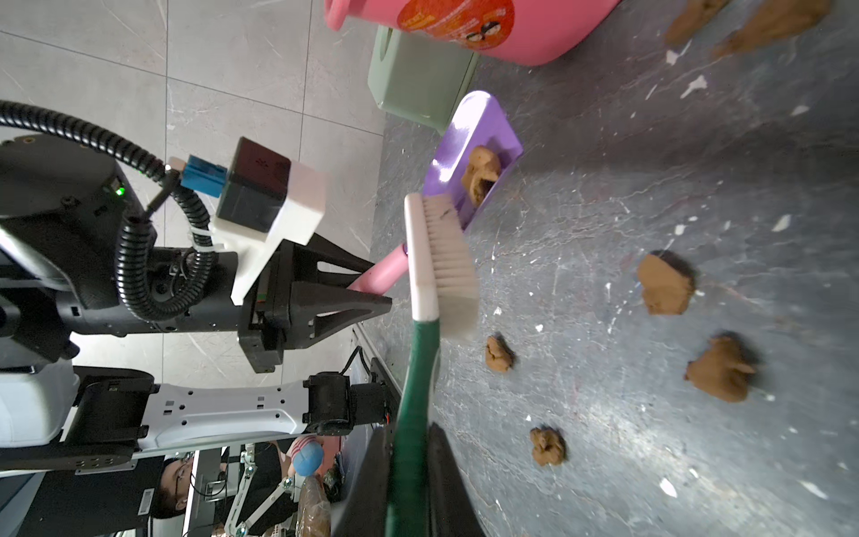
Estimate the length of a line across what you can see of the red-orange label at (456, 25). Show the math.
Physical size ≈ 7.8 cm
Edge pixels: (398, 25), (512, 25)
Apparent size = 512 − 398 = 114 px
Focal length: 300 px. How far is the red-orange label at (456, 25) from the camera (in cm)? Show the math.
Distance = focal length × physical size ÷ apparent size = 300 × 7.8 ÷ 114 = 20.5 cm
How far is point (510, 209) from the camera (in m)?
0.291
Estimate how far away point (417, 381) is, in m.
0.095
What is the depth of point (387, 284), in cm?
22.9
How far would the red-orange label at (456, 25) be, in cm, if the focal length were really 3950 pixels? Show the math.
Distance = focal length × physical size ÷ apparent size = 3950 × 7.8 ÷ 114 = 270.3 cm
